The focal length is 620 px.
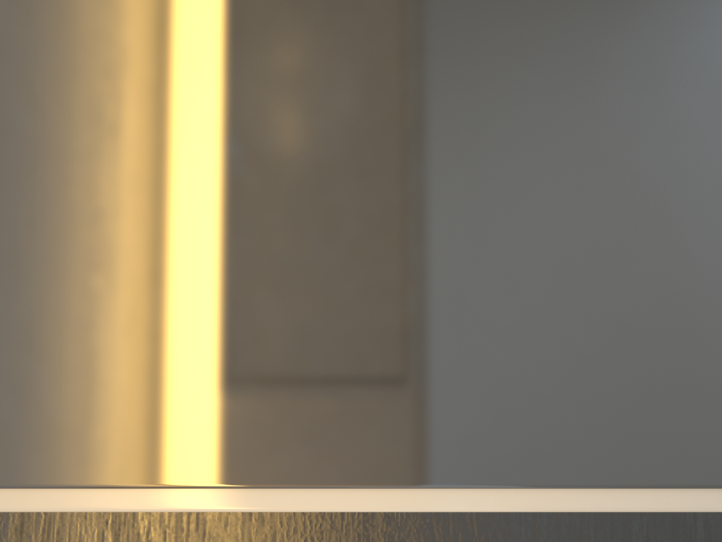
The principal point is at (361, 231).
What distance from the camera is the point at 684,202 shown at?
9.7 inches

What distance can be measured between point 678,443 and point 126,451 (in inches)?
8.4

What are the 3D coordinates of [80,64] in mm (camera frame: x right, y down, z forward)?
(-113, -67, 251)

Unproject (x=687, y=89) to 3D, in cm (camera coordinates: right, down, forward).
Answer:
(13, -6, 25)

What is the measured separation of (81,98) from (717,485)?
0.29 meters

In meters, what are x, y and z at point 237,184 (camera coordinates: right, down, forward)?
(-0.05, -0.02, 0.25)

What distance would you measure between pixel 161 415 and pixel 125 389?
0.7 inches

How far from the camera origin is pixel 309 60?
9.9 inches

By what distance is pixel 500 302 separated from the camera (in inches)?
9.6

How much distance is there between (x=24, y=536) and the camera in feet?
0.80

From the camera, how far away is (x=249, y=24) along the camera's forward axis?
0.25m

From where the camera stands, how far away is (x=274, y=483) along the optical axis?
24 cm

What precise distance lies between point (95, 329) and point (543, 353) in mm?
175

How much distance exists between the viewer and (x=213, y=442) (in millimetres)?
241

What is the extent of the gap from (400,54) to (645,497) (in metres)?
0.20

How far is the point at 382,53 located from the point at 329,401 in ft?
0.46

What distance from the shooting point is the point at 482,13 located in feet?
0.83

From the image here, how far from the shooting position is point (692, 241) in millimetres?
246
